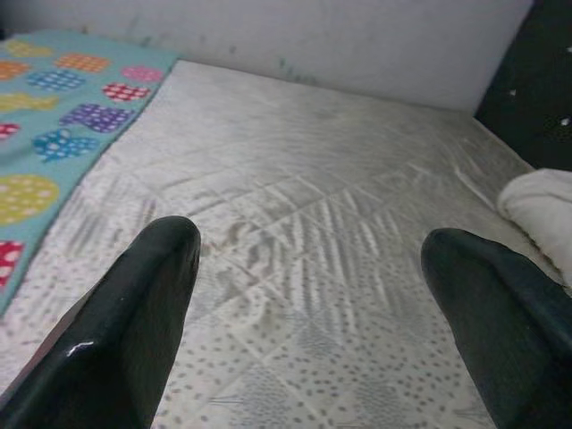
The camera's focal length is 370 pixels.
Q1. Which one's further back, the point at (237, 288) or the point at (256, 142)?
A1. The point at (256, 142)

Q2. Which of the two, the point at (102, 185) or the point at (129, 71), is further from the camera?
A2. The point at (129, 71)

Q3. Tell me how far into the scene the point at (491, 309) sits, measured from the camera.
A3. About 0.074 m

